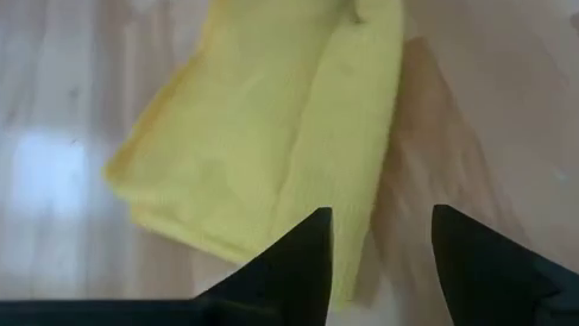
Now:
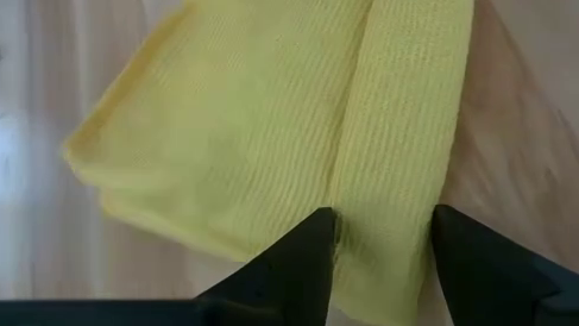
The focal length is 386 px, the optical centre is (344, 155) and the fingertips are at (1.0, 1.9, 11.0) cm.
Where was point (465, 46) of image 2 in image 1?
[393, 82]
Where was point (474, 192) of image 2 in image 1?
[402, 199]
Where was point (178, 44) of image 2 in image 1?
[189, 86]
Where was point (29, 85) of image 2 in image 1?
[93, 115]
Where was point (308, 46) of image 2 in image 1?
[276, 86]
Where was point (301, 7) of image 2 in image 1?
[279, 52]
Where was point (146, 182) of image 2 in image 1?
[164, 196]
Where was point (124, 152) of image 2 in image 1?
[147, 173]
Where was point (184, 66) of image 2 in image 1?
[191, 104]
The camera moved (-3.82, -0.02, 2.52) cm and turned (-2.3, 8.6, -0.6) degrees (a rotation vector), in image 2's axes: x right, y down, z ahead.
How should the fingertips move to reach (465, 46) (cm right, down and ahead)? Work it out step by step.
In image 1: (393, 82)
Lens distortion: small
Corrected for the turn = (393, 82) rotated by (2.3, -8.6, 0.6) degrees = (336, 67)
Disparity in x = 336 - 465 = -129 px
Pixels from centre = 336 - 344 = -8 px
Depth = (focal length * move right - pixels from centre * move ahead) / disparity = (386 * (-3.82) - (-8) * 2.52) / (-129) = (-1474.52 - (-20.16)) / (-129) = -1454.36 / (-129) = 11.3 cm
Right of the camera = (x - centre x) * depth / focal length = (465 - 344) * 11.3 / 386 = 3.5 cm
Down from the camera = (y - centre y) * depth / focal length = (46 - 155) * 11.3 / 386 = -3.2 cm
Offset = (right, down, depth) - fingertips = (3.5, -3.2, 11.3) - (1.0, 1.9, 11.0) = (2.5, -5.1, 0.3) cm
Between the fingers? no
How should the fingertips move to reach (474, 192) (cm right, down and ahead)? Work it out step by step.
In image 1: (402, 199)
Lens distortion: small
Corrected for the turn = (402, 199) rotated by (2.3, -8.6, 0.6) degrees = (343, 183)
Disparity in x = 343 - 474 = -131 px
Pixels from centre = 343 - 344 = -1 px
Depth = (focal length * move right - pixels from centre * move ahead) / disparity = (386 * (-3.82) - (-1) * 2.52) / (-131) = (-1474.52 - (-2.52)) / (-131) = -1472 / (-131) = 11.2 cm
Right of the camera = (x - centre x) * depth / focal length = (474 - 344) * 11.2 / 386 = 3.8 cm
Down from the camera = (y - centre y) * depth / focal length = (192 - 155) * 11.2 / 386 = 1.1 cm
Offset = (right, down, depth) - fingertips = (3.8, 1.1, 11.2) - (1.0, 1.9, 11.0) = (2.8, -0.8, 0.2) cm
Between the fingers? maybe
